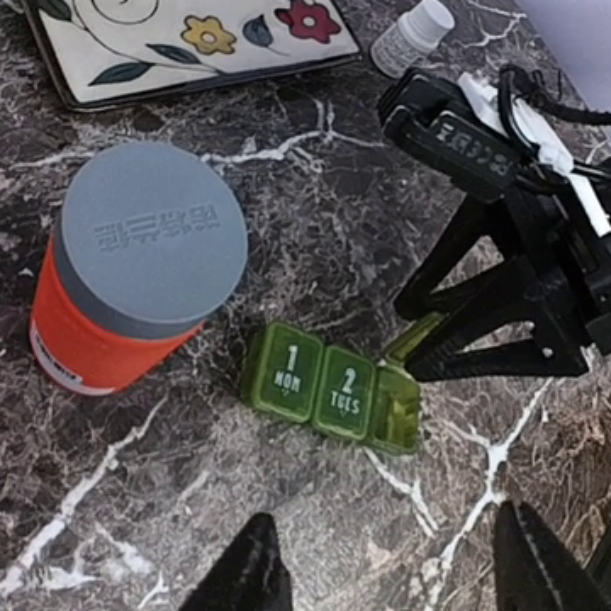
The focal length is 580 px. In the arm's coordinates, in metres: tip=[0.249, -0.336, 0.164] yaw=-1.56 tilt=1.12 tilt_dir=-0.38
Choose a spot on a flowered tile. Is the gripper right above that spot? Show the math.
Flowered tile: pixel (216, 12)
Spot straight below the gripper: (153, 535)
Error right in the picture ≈ -0.021 m, after correcting for the viewing angle (in raw pixels, the point is right of the landing spot)
Error up in the picture ≈ 0.278 m
Picture right, in the arm's axes = (cos(yaw), sin(yaw)) = (cos(-1.56), sin(-1.56)) = (0.011, -1.000)
Picture up, in the arm's axes = (-sin(yaw), cos(yaw)) = (1.000, 0.011)
Move = error right × picture right + error up × picture up = -0.021 × (0.011, -1.000) + 0.278 × (1.000, 0.011) = (0.278, 0.024) m
Goal = tip + move = (0.249, -0.336) + (0.278, 0.024) = (0.527, -0.312) m
Distance to move = √(0.278² + 0.024²) = 0.279 m
Lined up (within 0.02 m)? 0.279 ≥ 0.02, so no
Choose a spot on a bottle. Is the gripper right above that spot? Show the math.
Bottle: pixel (413, 38)
Spot straight below the gripper: (153, 535)
Error right in the picture ≈ 0.106 m
Error up in the picture ≈ 0.312 m
Picture right, in the arm's axes = (cos(yaw), sin(yaw)) = (cos(-1.56), sin(-1.56)) = (0.011, -1.000)
Picture up, in the arm's axes = (-sin(yaw), cos(yaw)) = (1.000, 0.011)
Move = error right × picture right + error up × picture up = 0.106 × (0.011, -1.000) + 0.312 × (1.000, 0.011) = (0.313, -0.103) m
Goal = tip + move = (0.249, -0.336) + (0.313, -0.103) = (0.562, -0.439) m
Distance to move = √(0.313² + (-0.103)²) = 0.330 m
Lined up (within 0.02 m)? 0.330 ≥ 0.02, so no
